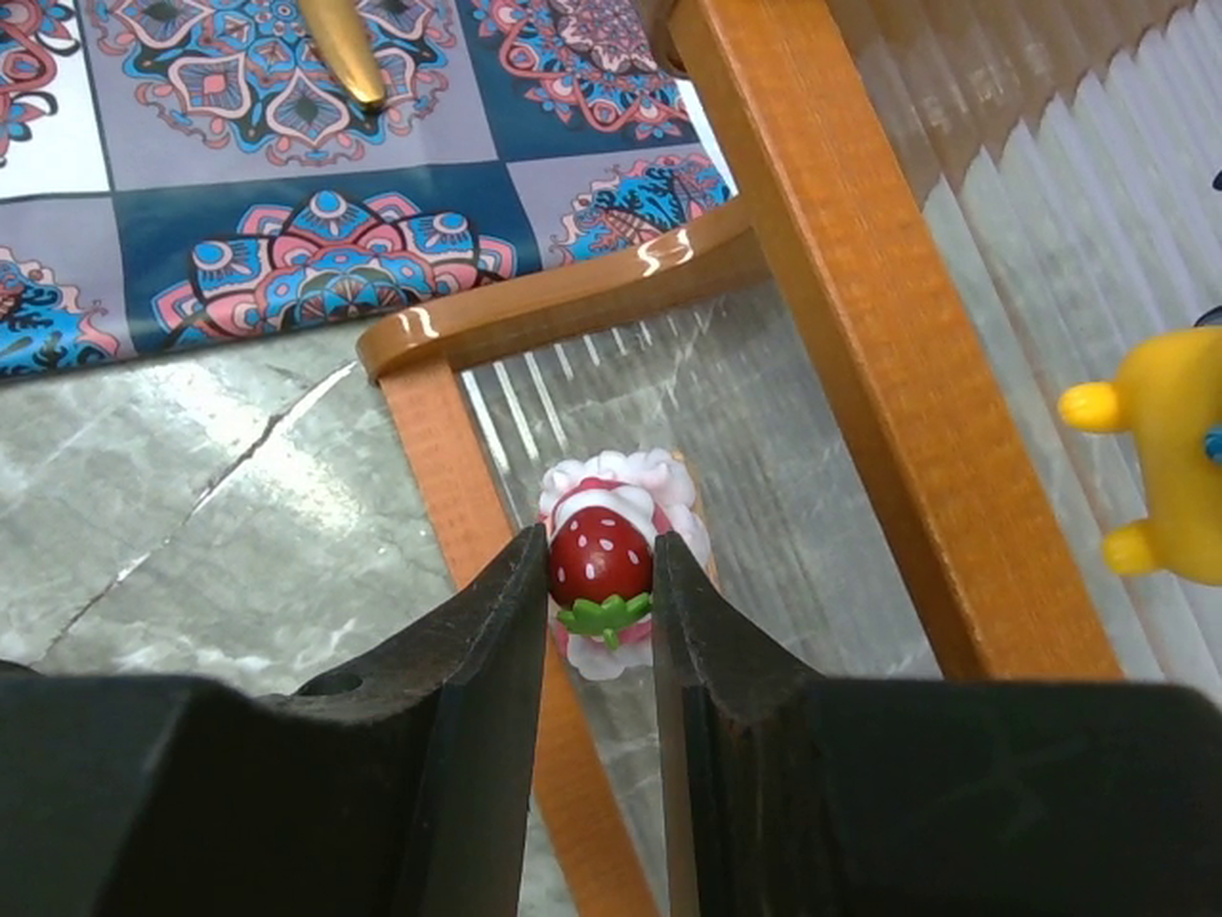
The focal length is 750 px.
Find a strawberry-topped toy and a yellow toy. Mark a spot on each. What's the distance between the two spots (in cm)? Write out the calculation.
Strawberry-topped toy: at (604, 507), depth ~ 14.8 cm
Yellow toy: at (1165, 392), depth ~ 9.4 cm
Difference across the image ~ 7.5 cm
Depth difference = 14.8 - 9.4 = 5.4 cm
Distance = sqrt(difference across the image**2 + depth difference**2) = sqrt(7.5**2 + 5.4**2) = 9.2 cm
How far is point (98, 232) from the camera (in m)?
0.212
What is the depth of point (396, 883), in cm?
6.3
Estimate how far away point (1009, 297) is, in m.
0.108
